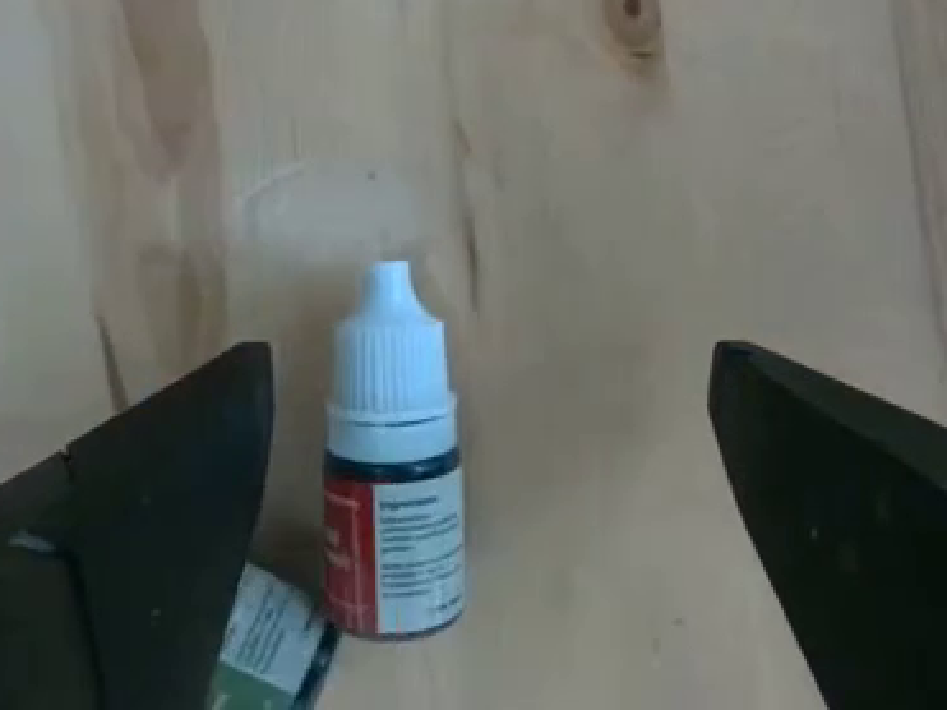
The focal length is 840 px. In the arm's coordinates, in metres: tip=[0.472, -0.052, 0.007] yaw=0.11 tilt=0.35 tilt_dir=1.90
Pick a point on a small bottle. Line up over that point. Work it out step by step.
Small bottle: pixel (394, 491)
Spot straight below the gripper: (511, 373)
Error right in the image ≈ -0.015 m
Error up in the image ≈ -0.013 m
Image right, in the arm's axes = (cos(yaw), sin(yaw)) = (cos(0.11), sin(0.11)) = (0.994, 0.110)
Image up, in the arm's axes = (-sin(yaw), cos(yaw)) = (-0.110, 0.994)
Move = error right × image right + error up × image up = -0.015 × (0.994, 0.110) + (-0.013) × (-0.110, 0.994) = (-0.013, -0.015) m
New position = tip + move = (0.472, -0.052) + (-0.013, -0.015) = (0.459, -0.067) m
Length of the move = √((-0.013)² + (-0.015)²) = 0.01985 m
Lined up already (within 0.02 m)? 0.01985 < 0.02, so yes
